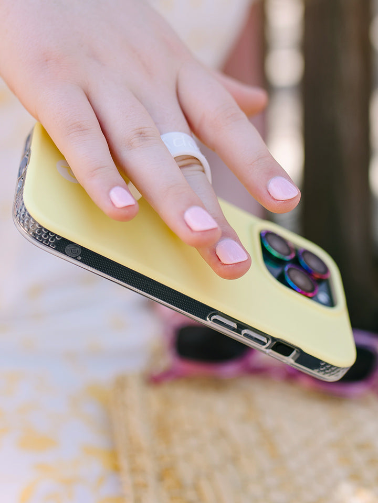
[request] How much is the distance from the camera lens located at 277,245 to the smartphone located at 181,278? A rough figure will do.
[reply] about 0.07 metres
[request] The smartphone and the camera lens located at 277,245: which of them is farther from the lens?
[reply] the camera lens
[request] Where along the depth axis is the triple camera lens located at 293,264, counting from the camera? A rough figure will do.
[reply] about 0.30 metres
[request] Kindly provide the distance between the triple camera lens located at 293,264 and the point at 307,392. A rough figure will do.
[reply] about 0.11 metres
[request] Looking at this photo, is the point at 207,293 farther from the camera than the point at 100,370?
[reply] no
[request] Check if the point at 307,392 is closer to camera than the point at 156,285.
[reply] no
